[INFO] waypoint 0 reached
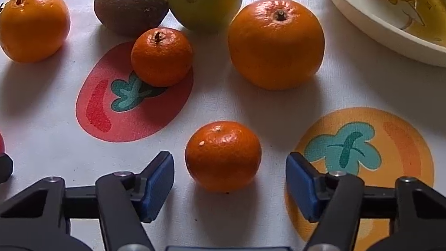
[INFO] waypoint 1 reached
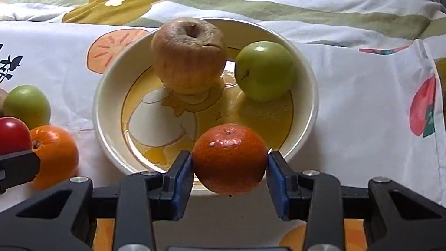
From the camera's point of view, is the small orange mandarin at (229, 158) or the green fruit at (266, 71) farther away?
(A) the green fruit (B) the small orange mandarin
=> (A)
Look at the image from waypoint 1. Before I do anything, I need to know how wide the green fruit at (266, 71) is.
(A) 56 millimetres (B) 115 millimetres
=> (A)
